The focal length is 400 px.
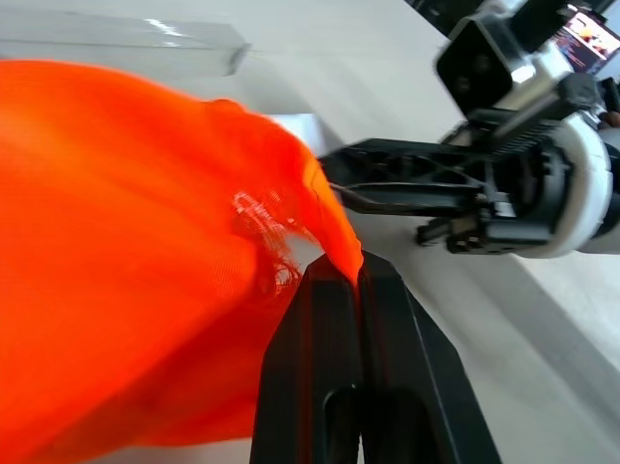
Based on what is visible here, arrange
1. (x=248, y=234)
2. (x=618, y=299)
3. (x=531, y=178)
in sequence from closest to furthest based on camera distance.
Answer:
(x=248, y=234), (x=531, y=178), (x=618, y=299)

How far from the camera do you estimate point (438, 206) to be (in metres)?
0.152

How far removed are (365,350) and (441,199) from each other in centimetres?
10.2

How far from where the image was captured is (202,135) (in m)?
0.111

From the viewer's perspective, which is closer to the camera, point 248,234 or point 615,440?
point 248,234

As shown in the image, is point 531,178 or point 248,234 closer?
point 248,234

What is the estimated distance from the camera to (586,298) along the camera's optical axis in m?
0.287

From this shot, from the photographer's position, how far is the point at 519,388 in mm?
190

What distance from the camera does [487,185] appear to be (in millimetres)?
155

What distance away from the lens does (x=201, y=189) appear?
0.112 meters

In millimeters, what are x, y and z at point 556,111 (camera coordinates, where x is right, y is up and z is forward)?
(86, 42, 136)

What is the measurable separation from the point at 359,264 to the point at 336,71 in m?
0.290

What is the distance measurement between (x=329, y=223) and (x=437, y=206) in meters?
0.083

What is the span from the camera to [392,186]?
14.5cm

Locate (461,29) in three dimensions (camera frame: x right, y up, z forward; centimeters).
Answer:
(6.9, 9.3, 17.8)

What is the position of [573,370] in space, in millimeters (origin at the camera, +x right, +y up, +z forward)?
(152, -80, 222)

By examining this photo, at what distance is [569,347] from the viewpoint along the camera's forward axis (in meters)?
0.235

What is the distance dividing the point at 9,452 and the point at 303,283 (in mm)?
84

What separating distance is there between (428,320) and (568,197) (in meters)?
0.125

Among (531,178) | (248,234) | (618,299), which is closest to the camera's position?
(248,234)

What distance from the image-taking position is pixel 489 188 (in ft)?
0.507

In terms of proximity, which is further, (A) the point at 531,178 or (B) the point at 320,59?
(B) the point at 320,59

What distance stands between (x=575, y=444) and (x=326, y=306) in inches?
7.53
